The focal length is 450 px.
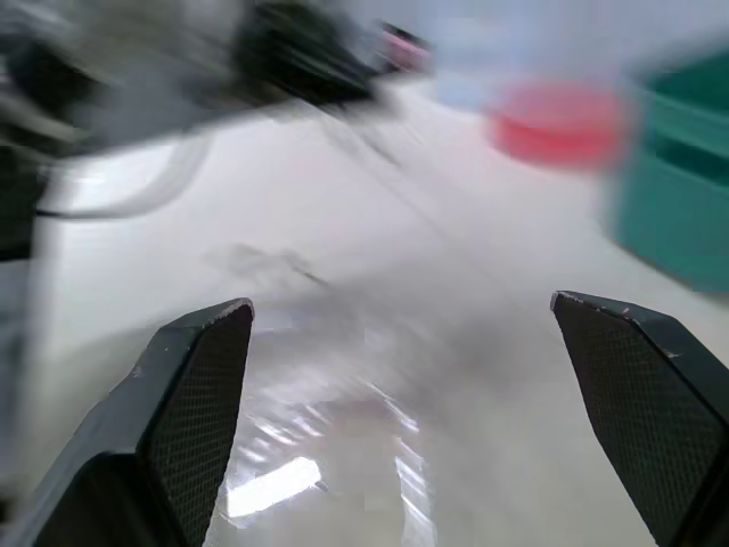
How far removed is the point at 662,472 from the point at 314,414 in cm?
28.6

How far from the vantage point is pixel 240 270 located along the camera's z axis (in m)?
0.467

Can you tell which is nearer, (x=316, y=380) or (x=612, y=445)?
(x=612, y=445)

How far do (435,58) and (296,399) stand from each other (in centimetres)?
64.6

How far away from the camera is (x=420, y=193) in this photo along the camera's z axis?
1.833ft

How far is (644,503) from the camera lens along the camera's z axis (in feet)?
0.232

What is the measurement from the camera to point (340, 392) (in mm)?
343

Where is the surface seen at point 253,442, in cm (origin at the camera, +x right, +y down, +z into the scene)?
(-8.0, 12.0, 31.8)

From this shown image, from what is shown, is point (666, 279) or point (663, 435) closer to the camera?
point (663, 435)

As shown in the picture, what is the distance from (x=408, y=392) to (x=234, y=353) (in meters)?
0.266

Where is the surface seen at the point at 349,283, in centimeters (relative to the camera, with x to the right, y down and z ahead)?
(-1.5, 0.8, 43.9)

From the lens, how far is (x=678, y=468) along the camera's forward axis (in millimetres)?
63

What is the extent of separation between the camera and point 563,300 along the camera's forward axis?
0.100 m

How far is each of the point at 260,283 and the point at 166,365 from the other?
0.391 meters

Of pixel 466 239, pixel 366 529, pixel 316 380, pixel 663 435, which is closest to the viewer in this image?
pixel 663 435

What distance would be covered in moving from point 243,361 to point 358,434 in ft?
0.794

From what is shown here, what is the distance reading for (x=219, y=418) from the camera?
7.8 cm

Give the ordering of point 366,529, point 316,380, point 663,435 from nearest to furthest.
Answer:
point 663,435
point 366,529
point 316,380

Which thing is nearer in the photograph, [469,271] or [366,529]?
[366,529]

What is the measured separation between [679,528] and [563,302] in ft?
0.157

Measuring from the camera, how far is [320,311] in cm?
41.2

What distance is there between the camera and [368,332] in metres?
0.386

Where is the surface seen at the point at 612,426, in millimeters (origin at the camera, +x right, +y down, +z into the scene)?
(45, 28, 80)
